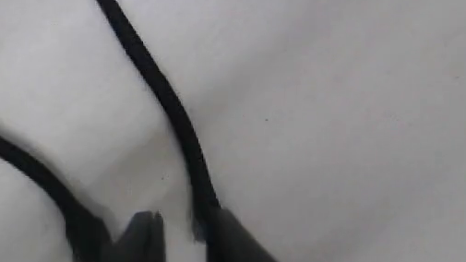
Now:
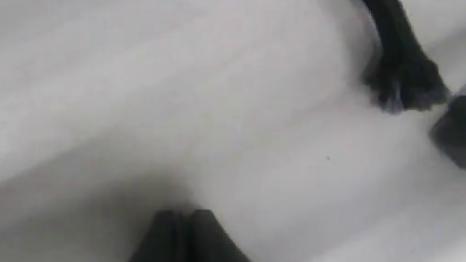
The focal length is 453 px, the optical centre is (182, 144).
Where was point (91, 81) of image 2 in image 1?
[81, 109]
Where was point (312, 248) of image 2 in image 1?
[271, 186]
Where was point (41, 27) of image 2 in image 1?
[48, 88]
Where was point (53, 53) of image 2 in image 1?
[58, 100]
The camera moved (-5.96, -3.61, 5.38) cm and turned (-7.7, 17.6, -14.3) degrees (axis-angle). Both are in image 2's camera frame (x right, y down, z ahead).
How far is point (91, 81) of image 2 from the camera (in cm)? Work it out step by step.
Match in image 1: (81, 109)
Lens distortion: small
Corrected for the turn = (81, 109) rotated by (7.7, -17.6, 14.3) degrees = (-62, -9)
Disparity in x = -62 - 91 = -153 px
Pixels from centre = -62 - 182 = -244 px
Depth = (focal length * move right - pixels from centre * move ahead) / disparity = (453 * (-5.96) - (-244) * 5.38) / (-153) = (-2699.88 - (-1312.72)) / (-153) = -1387.16 / (-153) = 9.1 cm
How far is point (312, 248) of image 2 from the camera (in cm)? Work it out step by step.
Match in image 1: (271, 186)
Lens distortion: small
Corrected for the turn = (271, 186) rotated by (7.7, -17.6, 14.3) degrees = (126, 128)
Disparity in x = 126 - 312 = -186 px
Pixels from centre = 126 - 182 = -56 px
Depth = (focal length * move right - pixels from centre * move ahead) / disparity = (453 * (-5.96) - (-56) * 5.38) / (-186) = (-2699.88 - (-301.28)) / (-186) = -2398.6 / (-186) = 12.9 cm
